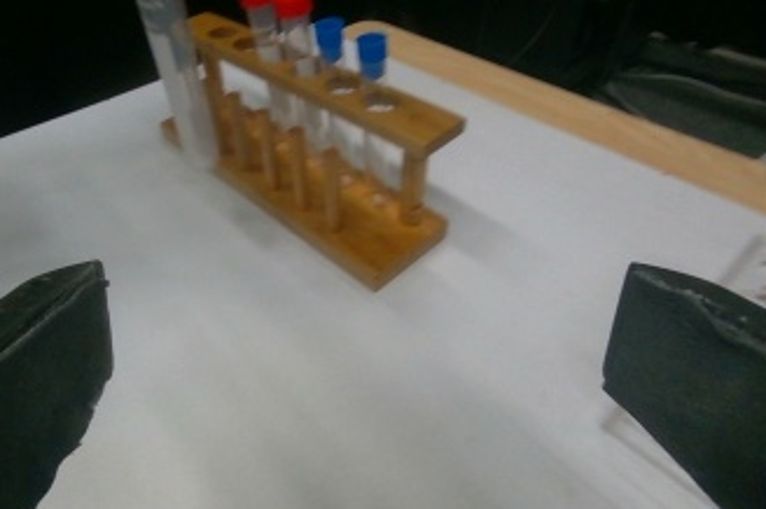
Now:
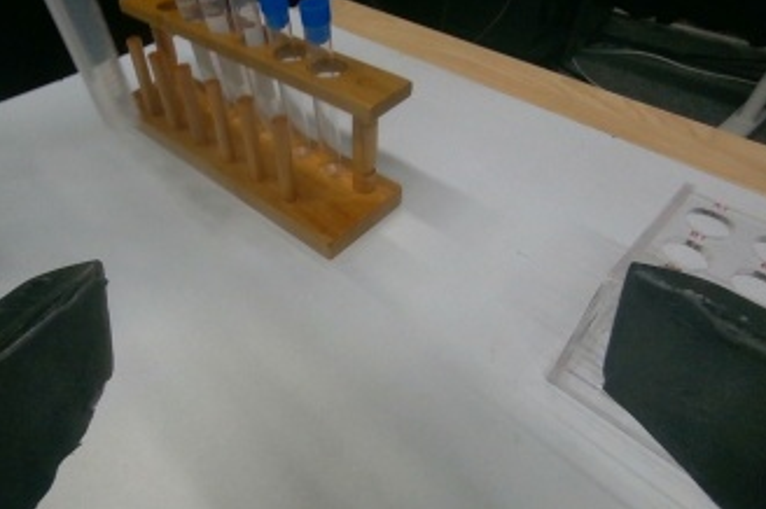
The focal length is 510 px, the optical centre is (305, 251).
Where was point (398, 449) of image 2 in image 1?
[446, 493]
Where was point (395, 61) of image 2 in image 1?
[438, 90]
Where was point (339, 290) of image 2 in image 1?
[384, 324]
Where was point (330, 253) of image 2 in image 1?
[375, 285]
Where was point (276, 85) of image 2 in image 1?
[325, 115]
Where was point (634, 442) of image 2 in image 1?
[694, 501]
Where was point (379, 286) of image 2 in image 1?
[425, 321]
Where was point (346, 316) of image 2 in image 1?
[392, 351]
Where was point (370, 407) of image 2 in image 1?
[417, 447]
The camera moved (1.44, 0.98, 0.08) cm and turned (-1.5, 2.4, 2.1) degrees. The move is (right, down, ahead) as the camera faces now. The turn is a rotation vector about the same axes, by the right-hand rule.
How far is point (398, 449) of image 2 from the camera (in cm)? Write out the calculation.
Same point in image 1: (446, 493)
Lens distortion: small
Corrected for the turn = (446, 493) rotated by (1.5, -2.4, -2.1) degrees = (430, 470)
Parallax in x = 430 - 398 = 32 px
Pixels from centre = 430 - 305 = 125 px
Depth = (focal length * move right - pixels from centre * move ahead) / parallax = (510 * 1.44 - 125 * 0.08) / 32 = (734.4 - 10) / 32 = 724.4 / 32 = 22.6 cm
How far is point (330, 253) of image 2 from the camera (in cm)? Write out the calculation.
Same point in image 1: (375, 285)
Lens distortion: small
Corrected for the turn = (375, 285) rotated by (1.5, -2.4, -2.1) degrees = (354, 269)
Parallax in x = 354 - 330 = 24 px
Pixels from centre = 354 - 305 = 49 px
Depth = (focal length * move right - pixels from centre * move ahead) / parallax = (510 * 1.44 - 49 * 0.08) / 24 = (734.4 - 3.92) / 24 = 730.48 / 24 = 30.4 cm
